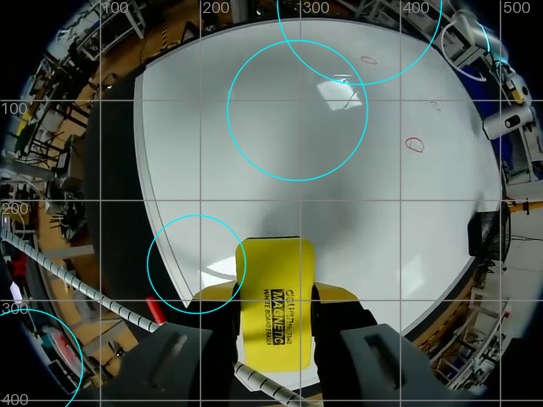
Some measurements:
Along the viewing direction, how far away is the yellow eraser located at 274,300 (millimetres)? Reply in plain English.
93 millimetres, roughly.

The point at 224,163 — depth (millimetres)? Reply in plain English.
Its depth is about 174 millimetres.

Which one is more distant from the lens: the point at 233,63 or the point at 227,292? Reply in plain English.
Probably the point at 233,63.

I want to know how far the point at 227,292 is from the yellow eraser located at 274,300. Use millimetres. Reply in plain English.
About 27 millimetres.

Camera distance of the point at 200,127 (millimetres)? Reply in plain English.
176 millimetres or so.

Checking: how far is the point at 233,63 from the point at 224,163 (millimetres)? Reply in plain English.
approx 156 millimetres

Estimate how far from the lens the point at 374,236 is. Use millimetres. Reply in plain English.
It's 176 millimetres away.

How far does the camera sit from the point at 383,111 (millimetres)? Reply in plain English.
Approximately 187 millimetres.

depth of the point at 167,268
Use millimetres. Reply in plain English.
About 166 millimetres from the camera.

